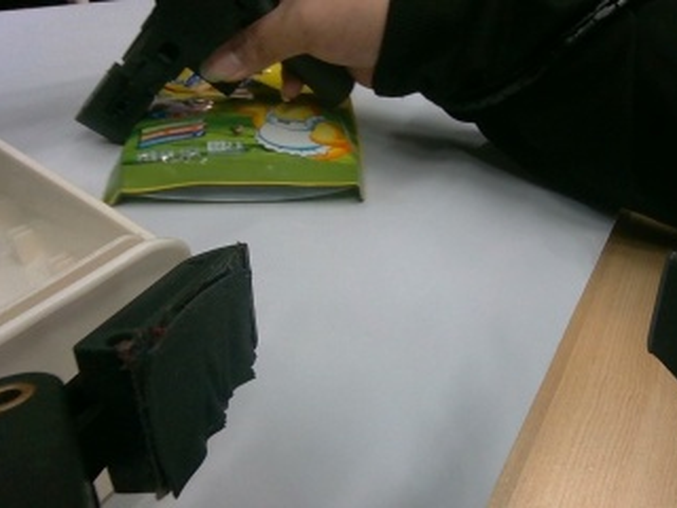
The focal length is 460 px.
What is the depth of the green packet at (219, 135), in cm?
26.2
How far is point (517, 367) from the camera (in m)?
0.205
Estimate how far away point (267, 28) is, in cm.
23.9
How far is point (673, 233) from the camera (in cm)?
35.1
